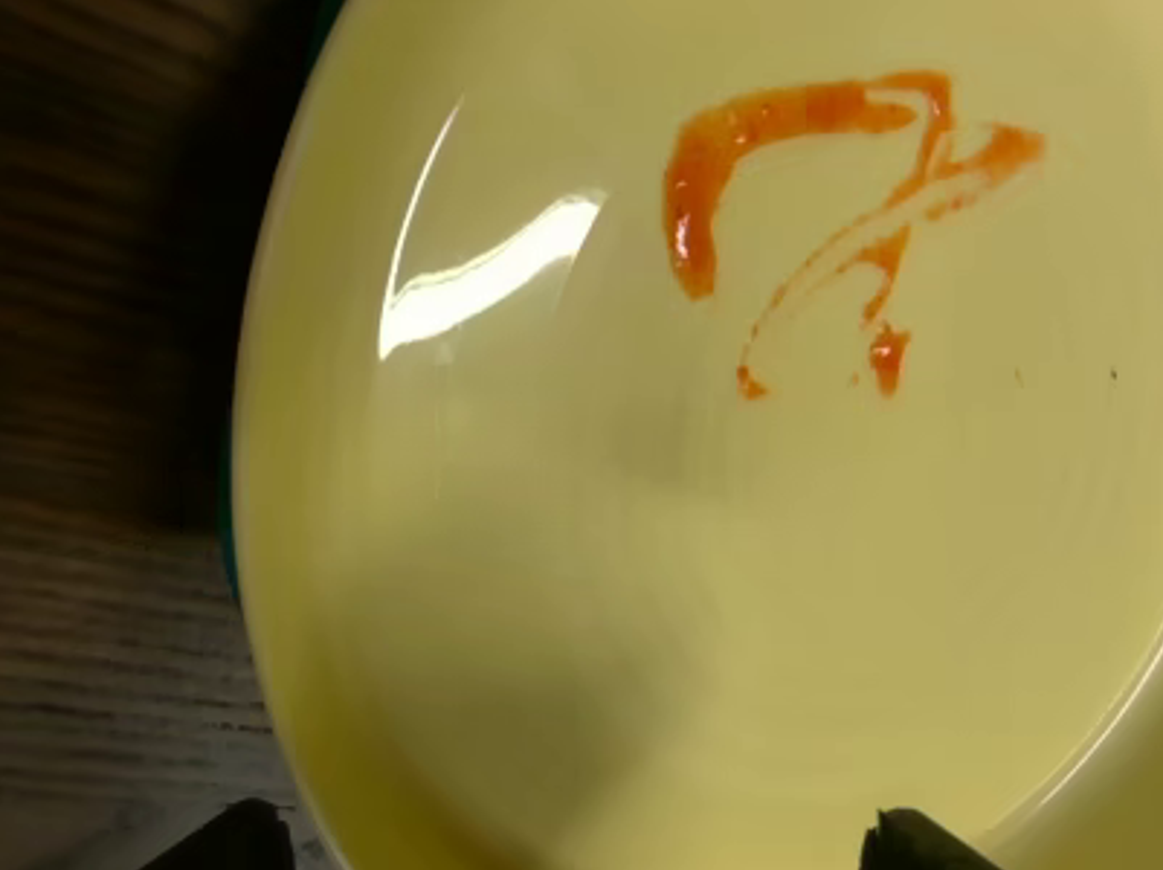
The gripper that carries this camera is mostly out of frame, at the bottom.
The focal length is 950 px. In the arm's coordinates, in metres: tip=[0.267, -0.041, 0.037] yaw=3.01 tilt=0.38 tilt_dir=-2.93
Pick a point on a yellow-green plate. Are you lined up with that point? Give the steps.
Yellow-green plate: pixel (674, 619)
Where the gripper would land: (485, 706)
Gap right in the image ≈ 0.028 m
Gap up in the image ≈ 0.006 m
Image right, in the arm's axes = (cos(yaw), sin(yaw)) = (cos(3.01), sin(3.01)) = (-0.991, 0.131)
Image up, in the arm's axes = (-sin(yaw), cos(yaw)) = (-0.131, -0.991)
Move = gap right * image right + gap up * image up = 0.028 * (-0.991, 0.131) + 0.006 * (-0.131, -0.991) = (-0.029, -0.002) m
Target = tip + move = (0.267, -0.041) + (-0.029, -0.002) = (0.238, -0.043) m
Distance to move = sqrt((-0.029)^2 + (-0.002)^2) = 0.029 m
Lined up (within 0.02 m)? 0.029 >= 0.02, so no
